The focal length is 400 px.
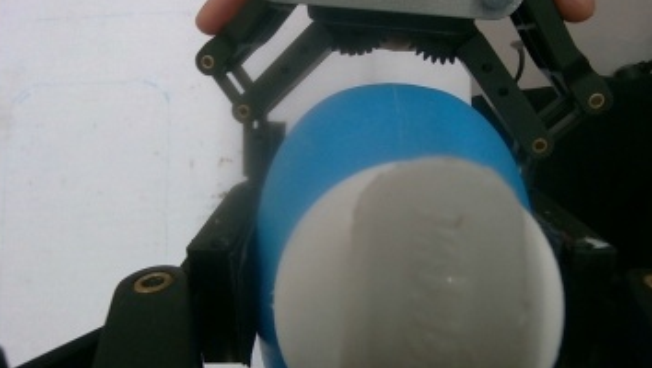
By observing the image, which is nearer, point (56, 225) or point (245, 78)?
point (245, 78)

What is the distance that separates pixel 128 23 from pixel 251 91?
0.347 metres

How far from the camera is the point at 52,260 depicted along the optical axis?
0.421 metres

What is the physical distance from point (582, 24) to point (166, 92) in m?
1.043

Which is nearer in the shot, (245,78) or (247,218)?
(247,218)

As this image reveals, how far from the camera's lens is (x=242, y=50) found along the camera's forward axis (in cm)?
16.0

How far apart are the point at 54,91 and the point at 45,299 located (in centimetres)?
21.7

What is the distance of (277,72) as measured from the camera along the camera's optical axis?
6.14 inches

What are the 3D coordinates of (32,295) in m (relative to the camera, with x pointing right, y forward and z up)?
(-0.301, 0.422, -0.114)

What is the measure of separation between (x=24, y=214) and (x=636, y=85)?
0.686 meters

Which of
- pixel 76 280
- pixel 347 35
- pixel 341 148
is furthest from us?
pixel 76 280

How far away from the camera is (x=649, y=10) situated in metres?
0.963

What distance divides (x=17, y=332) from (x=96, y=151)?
201 mm

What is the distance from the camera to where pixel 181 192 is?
0.409m

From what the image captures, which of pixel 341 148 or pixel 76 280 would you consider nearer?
pixel 341 148

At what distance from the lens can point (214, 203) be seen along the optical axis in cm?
40.5

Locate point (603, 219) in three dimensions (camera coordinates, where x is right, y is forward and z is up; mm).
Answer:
(321, 448, -42)

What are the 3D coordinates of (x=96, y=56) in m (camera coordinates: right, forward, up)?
(-0.243, 0.428, 0.136)

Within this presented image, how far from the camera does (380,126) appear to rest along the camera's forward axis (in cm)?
7.5

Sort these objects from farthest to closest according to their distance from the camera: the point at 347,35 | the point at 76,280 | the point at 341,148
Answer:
1. the point at 76,280
2. the point at 347,35
3. the point at 341,148

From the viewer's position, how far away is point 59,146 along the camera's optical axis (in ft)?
1.403

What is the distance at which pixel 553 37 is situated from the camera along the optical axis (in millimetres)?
140

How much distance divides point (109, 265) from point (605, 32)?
1.180 metres
